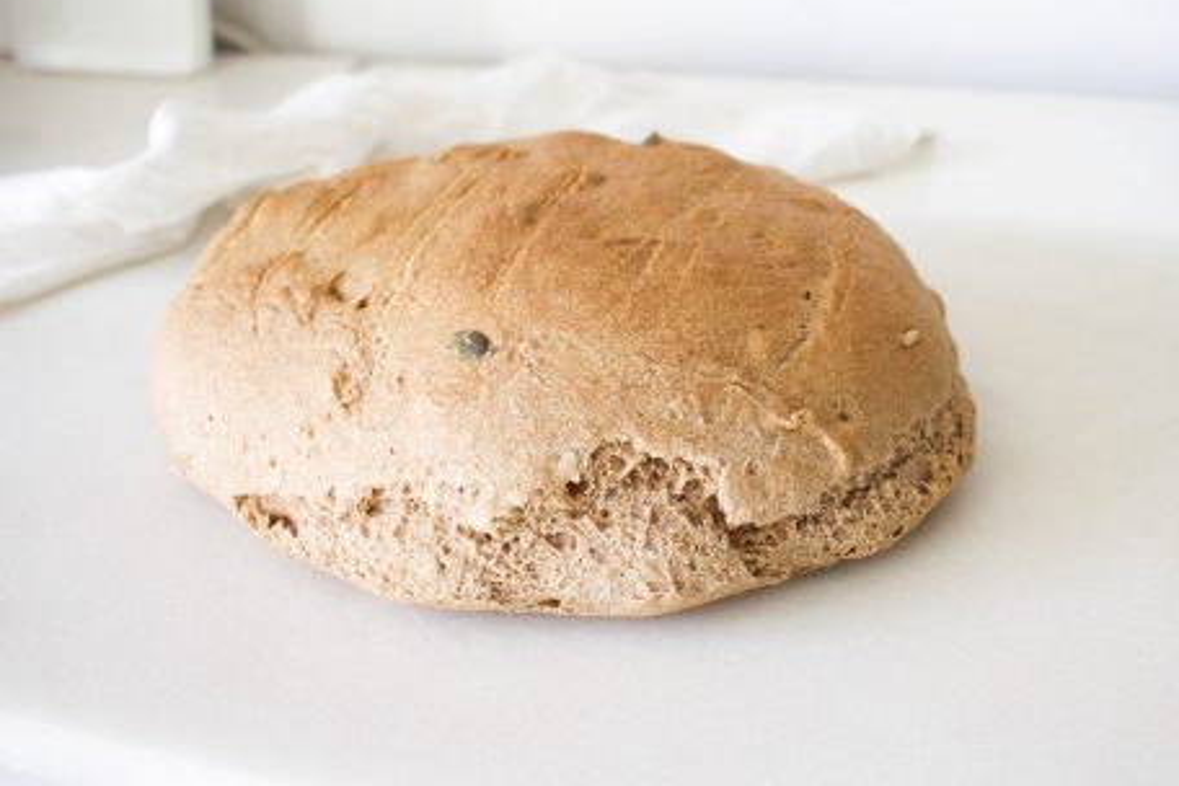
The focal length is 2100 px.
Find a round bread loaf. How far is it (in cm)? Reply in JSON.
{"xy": [559, 381], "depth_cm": 58.8}
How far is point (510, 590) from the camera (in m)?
0.581
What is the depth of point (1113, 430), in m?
0.668
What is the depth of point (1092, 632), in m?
0.574
